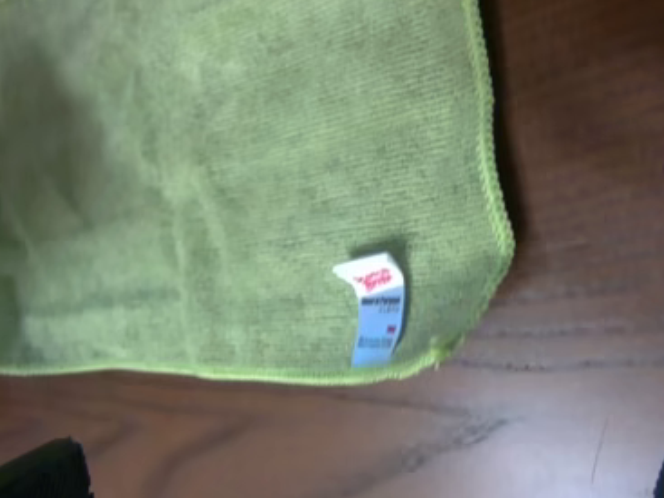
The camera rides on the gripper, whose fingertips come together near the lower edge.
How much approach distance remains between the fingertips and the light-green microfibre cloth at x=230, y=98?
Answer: around 6.2 inches
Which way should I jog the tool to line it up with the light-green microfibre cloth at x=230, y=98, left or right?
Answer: left
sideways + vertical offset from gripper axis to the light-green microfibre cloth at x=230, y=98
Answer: 2.1 inches left / 1.6 inches up
